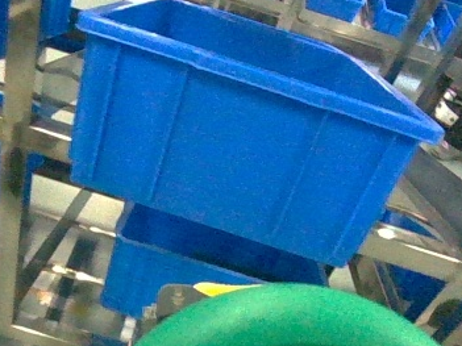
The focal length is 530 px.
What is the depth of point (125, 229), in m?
1.053
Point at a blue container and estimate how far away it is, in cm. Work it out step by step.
Location: (219, 120)
Edge pixels: (83, 76), (397, 177)
Size in pixels = √((397 - 83)² + (177 - 76)²) = 330 px
Actual size ≈ 32.8 cm
Distance = focal length · actual size / size in pixels = 530 · 32.8 / 330 = 52.7 cm
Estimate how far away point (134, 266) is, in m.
1.003
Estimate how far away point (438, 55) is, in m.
1.199
